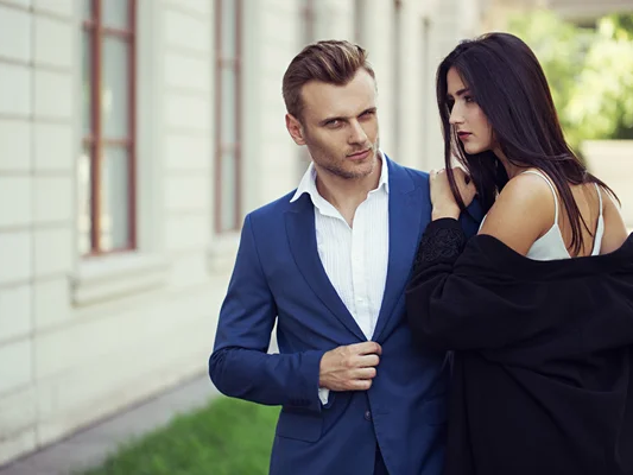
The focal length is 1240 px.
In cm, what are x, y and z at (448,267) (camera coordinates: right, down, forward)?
(31, 7, 286)

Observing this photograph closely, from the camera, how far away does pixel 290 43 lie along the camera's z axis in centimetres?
1200

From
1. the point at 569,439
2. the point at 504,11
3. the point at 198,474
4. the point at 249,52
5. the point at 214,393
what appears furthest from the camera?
the point at 504,11

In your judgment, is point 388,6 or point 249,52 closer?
point 249,52

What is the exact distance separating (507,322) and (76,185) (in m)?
4.96

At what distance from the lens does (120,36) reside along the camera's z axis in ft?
27.7

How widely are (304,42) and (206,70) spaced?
3.42 metres

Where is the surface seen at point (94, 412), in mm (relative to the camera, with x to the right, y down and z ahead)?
(-1369, 1080, 7606)

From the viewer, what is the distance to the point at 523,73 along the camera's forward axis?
2961mm

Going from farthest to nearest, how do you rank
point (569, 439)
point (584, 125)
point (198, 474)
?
1. point (584, 125)
2. point (198, 474)
3. point (569, 439)

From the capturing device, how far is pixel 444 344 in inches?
111

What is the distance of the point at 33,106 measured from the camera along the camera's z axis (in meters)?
6.78

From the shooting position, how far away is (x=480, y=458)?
9.43ft

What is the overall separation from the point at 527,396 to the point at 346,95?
2.76ft

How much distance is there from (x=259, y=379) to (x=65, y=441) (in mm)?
4383

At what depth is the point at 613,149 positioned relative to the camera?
116 feet

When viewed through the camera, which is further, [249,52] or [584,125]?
[584,125]

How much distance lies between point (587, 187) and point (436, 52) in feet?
70.5

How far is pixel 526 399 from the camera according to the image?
284 centimetres

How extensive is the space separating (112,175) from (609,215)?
5768 millimetres

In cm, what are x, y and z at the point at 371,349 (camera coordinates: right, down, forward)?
(13, 26, 286)

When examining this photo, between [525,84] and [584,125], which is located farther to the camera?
[584,125]

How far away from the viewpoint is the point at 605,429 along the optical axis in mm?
2812
